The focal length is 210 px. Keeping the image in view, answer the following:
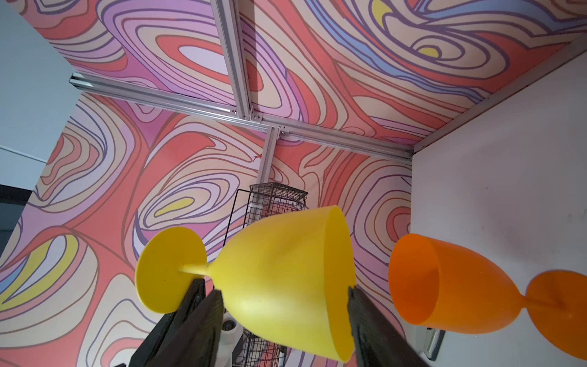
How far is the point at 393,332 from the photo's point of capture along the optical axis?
6.6 centimetres

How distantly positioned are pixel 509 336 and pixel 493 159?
8.95 inches

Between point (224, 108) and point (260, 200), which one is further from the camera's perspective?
point (224, 108)

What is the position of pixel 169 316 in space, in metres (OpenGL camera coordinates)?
(-0.107, -0.119, -0.196)

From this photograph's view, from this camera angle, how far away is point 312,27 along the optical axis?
333 millimetres

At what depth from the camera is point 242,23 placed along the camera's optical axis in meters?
0.353

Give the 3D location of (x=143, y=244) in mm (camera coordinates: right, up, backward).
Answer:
(-338, -140, -505)

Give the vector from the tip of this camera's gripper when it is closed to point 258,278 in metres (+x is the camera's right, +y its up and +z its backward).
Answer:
(-0.012, 0.000, -0.022)

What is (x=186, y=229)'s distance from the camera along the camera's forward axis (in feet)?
0.711

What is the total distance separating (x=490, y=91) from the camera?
356 millimetres

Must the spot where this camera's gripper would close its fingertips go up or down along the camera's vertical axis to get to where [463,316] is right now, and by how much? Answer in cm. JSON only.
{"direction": "down", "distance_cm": 5.6}

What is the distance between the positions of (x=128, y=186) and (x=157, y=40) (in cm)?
33.6

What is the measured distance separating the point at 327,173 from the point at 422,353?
1.291 feet

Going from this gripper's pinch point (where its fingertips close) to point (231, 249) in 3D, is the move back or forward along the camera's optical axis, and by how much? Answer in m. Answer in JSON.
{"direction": "forward", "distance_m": 0.050}

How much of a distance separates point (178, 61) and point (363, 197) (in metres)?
0.551

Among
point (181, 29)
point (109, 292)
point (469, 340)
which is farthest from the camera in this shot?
point (109, 292)

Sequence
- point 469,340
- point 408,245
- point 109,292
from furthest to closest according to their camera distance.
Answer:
1. point 109,292
2. point 469,340
3. point 408,245

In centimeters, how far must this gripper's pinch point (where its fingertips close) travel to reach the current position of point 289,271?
1.6

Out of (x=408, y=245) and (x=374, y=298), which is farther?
(x=374, y=298)

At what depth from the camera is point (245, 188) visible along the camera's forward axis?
0.549 meters

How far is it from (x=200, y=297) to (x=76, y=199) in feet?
1.754

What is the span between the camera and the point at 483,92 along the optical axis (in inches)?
14.20

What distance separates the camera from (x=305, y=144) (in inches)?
23.14

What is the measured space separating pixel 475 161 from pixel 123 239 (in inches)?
29.73

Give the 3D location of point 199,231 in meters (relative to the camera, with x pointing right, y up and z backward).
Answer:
(-0.207, -0.114, -0.518)

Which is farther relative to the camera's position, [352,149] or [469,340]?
[352,149]

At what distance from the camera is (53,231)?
501 mm
